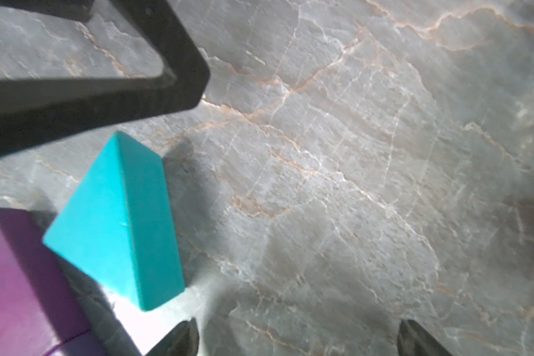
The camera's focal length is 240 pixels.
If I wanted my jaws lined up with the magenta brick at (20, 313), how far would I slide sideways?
Left by 105 millimetres
